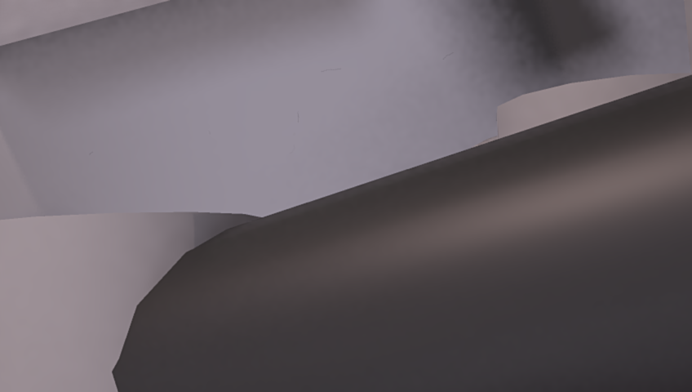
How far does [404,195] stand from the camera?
8.12 inches

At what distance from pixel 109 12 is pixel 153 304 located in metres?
0.358

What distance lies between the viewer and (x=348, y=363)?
0.197m

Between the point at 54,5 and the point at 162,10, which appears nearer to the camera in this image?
the point at 54,5

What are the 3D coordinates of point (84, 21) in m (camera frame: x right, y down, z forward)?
(-0.182, -0.121, 0.535)

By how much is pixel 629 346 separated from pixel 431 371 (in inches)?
1.84

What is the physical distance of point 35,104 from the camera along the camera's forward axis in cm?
53.1

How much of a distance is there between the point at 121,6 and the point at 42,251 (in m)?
0.338

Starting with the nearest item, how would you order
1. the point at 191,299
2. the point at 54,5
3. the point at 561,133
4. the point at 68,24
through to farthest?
the point at 561,133 → the point at 191,299 → the point at 54,5 → the point at 68,24

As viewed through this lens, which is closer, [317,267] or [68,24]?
[317,267]

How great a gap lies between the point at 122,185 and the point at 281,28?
15.6 cm

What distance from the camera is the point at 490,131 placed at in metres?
0.543

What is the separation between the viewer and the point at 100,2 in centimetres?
51.1

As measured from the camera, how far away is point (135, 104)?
0.534 m

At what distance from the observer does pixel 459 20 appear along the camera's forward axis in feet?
1.804

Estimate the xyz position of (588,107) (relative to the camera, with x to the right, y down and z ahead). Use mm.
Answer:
(101, -37, 319)

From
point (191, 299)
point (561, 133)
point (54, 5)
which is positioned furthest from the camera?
point (54, 5)

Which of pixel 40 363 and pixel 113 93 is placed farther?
pixel 113 93

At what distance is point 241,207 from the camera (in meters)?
0.531

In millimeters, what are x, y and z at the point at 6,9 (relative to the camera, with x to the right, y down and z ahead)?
(-212, -117, 481)

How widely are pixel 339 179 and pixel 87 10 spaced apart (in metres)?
0.204

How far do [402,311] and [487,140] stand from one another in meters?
0.336

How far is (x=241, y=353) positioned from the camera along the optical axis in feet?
0.688
